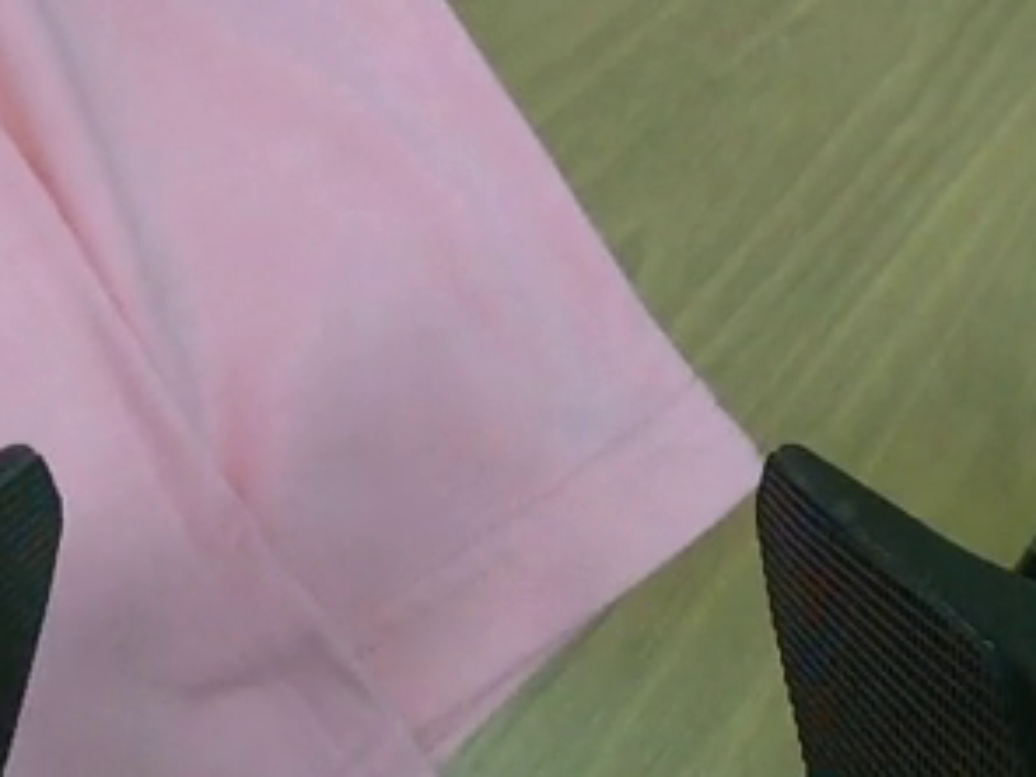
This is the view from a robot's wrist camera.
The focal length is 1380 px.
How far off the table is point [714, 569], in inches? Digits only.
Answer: 0.0
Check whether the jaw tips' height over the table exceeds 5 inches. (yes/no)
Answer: No.
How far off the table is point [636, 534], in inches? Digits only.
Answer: 0.7
